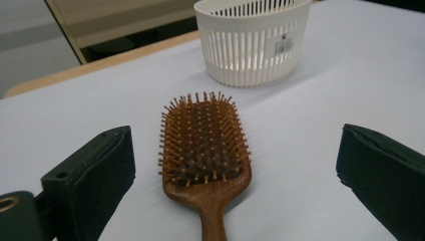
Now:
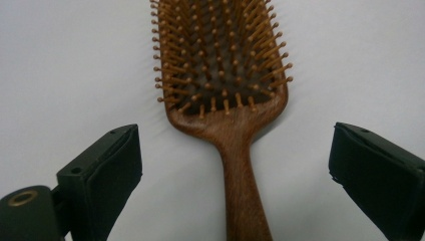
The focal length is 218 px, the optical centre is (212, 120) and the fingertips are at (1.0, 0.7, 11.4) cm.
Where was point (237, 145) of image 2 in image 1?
[212, 208]
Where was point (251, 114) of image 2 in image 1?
[224, 186]
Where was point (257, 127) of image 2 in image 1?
[228, 195]
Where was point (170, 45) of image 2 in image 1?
[171, 139]
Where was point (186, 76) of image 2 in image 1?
[180, 157]
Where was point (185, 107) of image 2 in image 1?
[177, 179]
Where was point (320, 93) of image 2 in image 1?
[277, 176]
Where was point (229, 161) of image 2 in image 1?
[206, 220]
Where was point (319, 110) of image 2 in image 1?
[277, 187]
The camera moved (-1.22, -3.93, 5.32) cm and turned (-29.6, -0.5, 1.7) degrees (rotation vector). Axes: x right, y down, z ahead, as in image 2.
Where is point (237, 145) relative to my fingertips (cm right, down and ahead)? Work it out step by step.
Match in image 1: (212, 208)
Lens distortion: small
Without the rotation = (212, 208) rotated by (29.6, 0.5, -1.7) degrees = (215, 91)
Parallax in y = 91 - 145 = -54 px
Pixels from centre = 91 - 120 = -29 px
Depth = (focal length * move down - pixels from centre * move ahead) / parallax = (218 * (-3.93) - (-29) * 5.32) / (-54) = (-856.74 - (-154.28)) / (-54) = -702.46 / (-54) = 13.0 cm
Right of the camera = (x - centre x) * depth / focal length = (237 - 212) * 13.0 / 218 = 1.5 cm
Down from the camera = (y - centre y) * depth / focal length = (145 - 120) * 13.0 / 218 = 1.5 cm
From the fingertips = (right, down, depth) - fingertips = (1.5, 1.5, 13.0) - (1.0, 0.7, 11.4) = (0.5, 0.8, 1.6) cm
If I closed now, would that point be between the fingertips? maybe
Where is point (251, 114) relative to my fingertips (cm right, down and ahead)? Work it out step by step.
Match in image 1: (224, 186)
Lens distortion: small
Without the rotation = (224, 186) rotated by (29.6, 0.5, -1.7) degrees = (226, 70)
Parallax in y = 70 - 114 = -44 px
Pixels from centre = 70 - 120 = -50 px
Depth = (focal length * move down - pixels from centre * move ahead) / parallax = (218 * (-3.93) - (-50) * 5.32) / (-44) = (-856.74 - (-266)) / (-44) = -590.74 / (-44) = 13.4 cm
Right of the camera = (x - centre x) * depth / focal length = (251 - 212) * 13.4 / 218 = 2.4 cm
Down from the camera = (y - centre y) * depth / focal length = (114 - 120) * 13.4 / 218 = -0.4 cm
From the fingertips = (right, down, depth) - fingertips = (2.4, -0.4, 13.4) - (1.0, 0.7, 11.4) = (1.4, -1.1, 2.0) cm
If I closed now, would that point be between the fingertips? no
